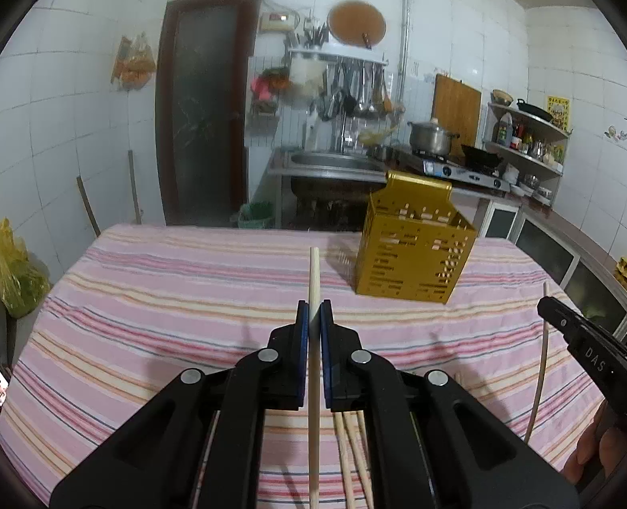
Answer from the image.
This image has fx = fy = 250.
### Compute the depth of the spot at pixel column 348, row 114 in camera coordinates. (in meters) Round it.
1.23m.

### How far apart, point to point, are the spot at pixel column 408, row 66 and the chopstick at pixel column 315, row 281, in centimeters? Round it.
173cm.

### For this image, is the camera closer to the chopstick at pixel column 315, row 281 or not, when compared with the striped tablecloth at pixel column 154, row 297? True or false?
True.

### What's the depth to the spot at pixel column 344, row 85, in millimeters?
1190mm.

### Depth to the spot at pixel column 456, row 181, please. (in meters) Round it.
1.12m.

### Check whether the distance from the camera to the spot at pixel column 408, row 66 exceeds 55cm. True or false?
True.

